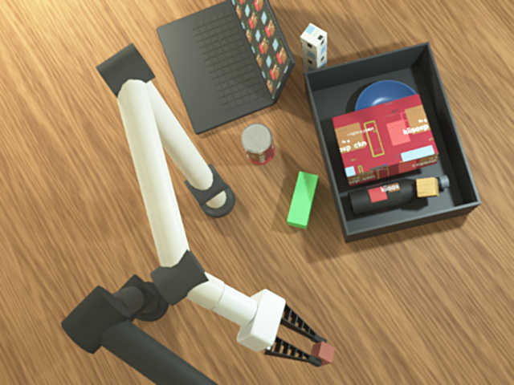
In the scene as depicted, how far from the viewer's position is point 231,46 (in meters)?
1.64

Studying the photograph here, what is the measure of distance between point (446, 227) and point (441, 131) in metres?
0.23

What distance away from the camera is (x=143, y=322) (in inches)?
59.38

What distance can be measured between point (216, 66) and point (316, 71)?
11.27 inches

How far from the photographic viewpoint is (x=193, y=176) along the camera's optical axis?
131.3cm

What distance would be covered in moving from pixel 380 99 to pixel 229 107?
379 millimetres

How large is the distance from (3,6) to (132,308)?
1.04m

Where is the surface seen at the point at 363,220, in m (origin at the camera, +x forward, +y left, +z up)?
(1.511, -0.255, -0.066)

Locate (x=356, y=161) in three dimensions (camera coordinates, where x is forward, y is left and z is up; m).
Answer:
(1.429, -0.227, 0.070)

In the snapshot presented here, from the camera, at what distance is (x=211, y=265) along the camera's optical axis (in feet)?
5.00

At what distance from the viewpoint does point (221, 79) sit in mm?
1619

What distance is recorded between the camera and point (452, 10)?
1615 millimetres

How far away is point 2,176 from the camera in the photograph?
1631 millimetres

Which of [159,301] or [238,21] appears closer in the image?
[159,301]

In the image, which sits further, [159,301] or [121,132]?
[121,132]

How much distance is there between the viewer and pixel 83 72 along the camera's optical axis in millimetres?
1677

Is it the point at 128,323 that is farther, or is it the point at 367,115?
the point at 367,115
